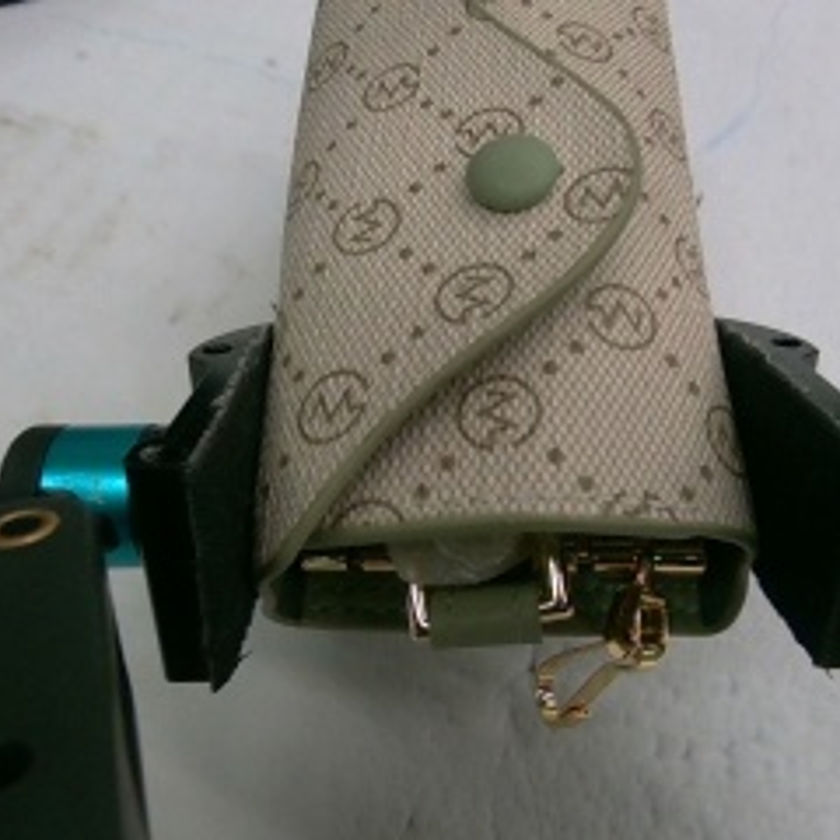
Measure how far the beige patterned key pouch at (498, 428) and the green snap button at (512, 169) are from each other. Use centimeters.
3.3 centimeters.
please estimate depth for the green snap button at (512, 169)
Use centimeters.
9.2 centimeters.
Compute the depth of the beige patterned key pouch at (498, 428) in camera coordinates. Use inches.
3.3 inches.
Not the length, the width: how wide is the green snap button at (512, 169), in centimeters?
1.2 centimeters.
